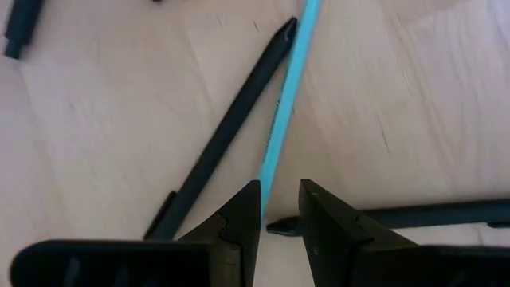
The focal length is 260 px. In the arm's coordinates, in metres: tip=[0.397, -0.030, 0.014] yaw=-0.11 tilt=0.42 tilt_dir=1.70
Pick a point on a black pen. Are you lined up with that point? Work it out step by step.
Black pen: pixel (179, 202)
Going straight down, the gripper lands at: (281, 187)
Gap right in the image: about -0.048 m
Gap up in the image: about -0.007 m
Image right, in the arm's axes = (cos(yaw), sin(yaw)) = (cos(-0.11), sin(-0.11)) = (0.994, -0.110)
Image up, in the arm's axes = (-sin(yaw), cos(yaw)) = (0.110, 0.994)
Move = gap right * image right + gap up * image up = -0.048 * (0.994, -0.110) + (-0.007) * (0.110, 0.994) = (-0.048, -0.002) m
Goal = tip + move = (0.397, -0.030) + (-0.048, -0.002) = (0.349, -0.032) m
Distance to move = sqrt((-0.048)^2 + (-0.002)^2) = 0.048 m
Lined up (within 0.02 m)? 0.048 >= 0.02, so no
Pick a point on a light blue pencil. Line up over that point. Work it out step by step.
Light blue pencil: pixel (279, 119)
Going straight down, the gripper lands at: (281, 187)
Gap right in the image: about -0.002 m
Gap up in the image: about 0.032 m
Image right, in the arm's axes = (cos(yaw), sin(yaw)) = (cos(-0.11), sin(-0.11)) = (0.994, -0.110)
Image up, in the arm's axes = (-sin(yaw), cos(yaw)) = (0.110, 0.994)
Move = gap right * image right + gap up * image up = -0.002 * (0.994, -0.110) + 0.032 * (0.110, 0.994) = (0.002, 0.032) m
Goal = tip + move = (0.397, -0.030) + (0.002, 0.032) = (0.399, 0.002) m
Distance to move = sqrt(0.002^2 + 0.032^2) = 0.032 m
Lined up already (within 0.02 m)? 0.032 >= 0.02, so no
